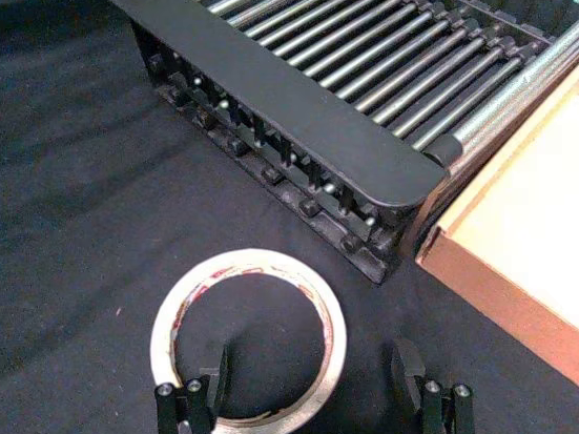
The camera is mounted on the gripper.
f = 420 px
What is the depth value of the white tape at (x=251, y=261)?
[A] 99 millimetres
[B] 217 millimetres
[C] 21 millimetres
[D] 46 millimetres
B
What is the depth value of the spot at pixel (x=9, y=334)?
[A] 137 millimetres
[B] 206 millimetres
B
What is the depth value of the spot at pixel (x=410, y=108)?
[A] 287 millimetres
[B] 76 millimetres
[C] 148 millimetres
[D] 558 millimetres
A
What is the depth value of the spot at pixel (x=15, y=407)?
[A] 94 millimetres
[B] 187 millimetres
B
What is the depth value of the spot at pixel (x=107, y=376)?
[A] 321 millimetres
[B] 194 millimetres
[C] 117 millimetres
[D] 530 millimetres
B
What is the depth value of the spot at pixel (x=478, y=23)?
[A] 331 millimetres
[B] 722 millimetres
A
